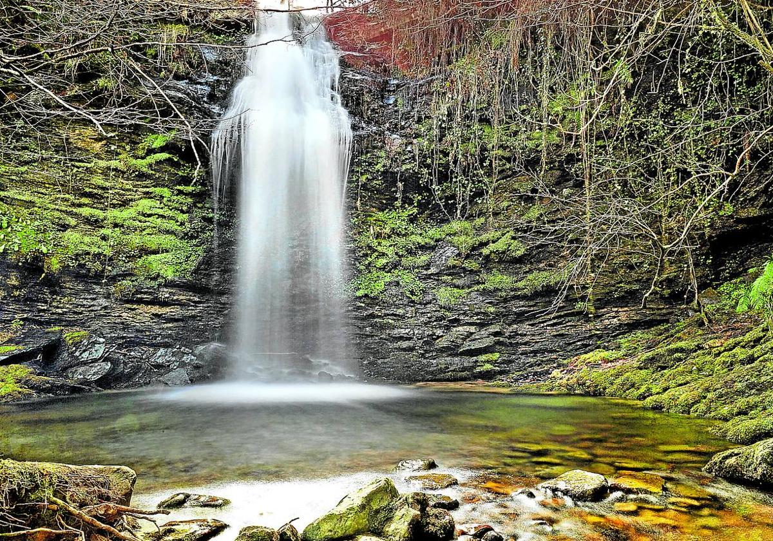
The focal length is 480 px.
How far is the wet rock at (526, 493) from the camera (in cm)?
282.2
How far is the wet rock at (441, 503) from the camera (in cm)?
267.8
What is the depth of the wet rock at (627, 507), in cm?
261.7
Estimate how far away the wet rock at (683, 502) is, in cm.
266.8
